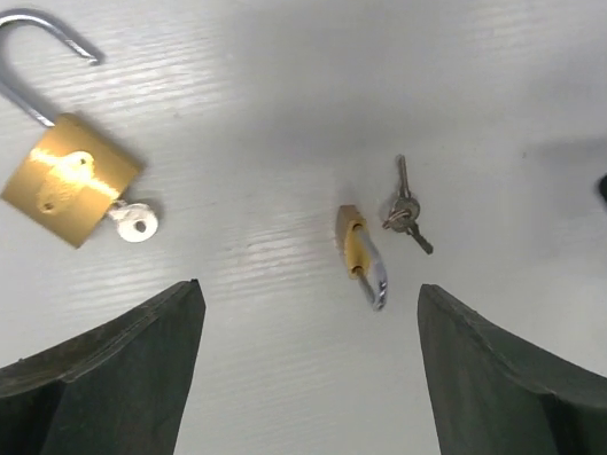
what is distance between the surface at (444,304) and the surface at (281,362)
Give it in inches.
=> 6.8 inches
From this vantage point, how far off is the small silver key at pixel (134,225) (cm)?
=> 23.7 centimeters
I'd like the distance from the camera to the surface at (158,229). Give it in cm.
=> 24.6 centimeters
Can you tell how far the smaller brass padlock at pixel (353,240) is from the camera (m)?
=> 0.230 meters
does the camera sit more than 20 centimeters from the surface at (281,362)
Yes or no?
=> yes
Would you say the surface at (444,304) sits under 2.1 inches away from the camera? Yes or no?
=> no
